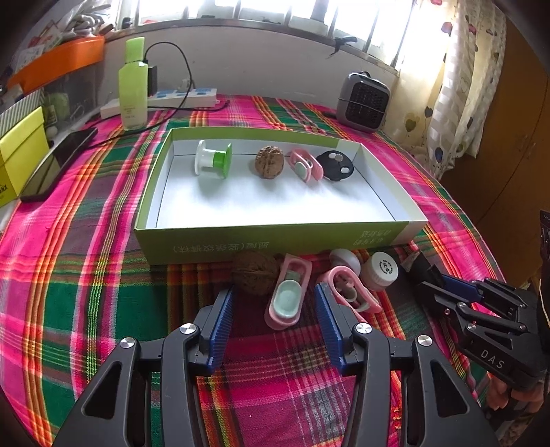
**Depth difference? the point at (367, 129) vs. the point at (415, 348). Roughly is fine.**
36 cm

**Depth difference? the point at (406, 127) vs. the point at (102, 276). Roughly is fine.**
47 cm

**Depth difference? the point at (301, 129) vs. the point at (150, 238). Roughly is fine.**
23 cm

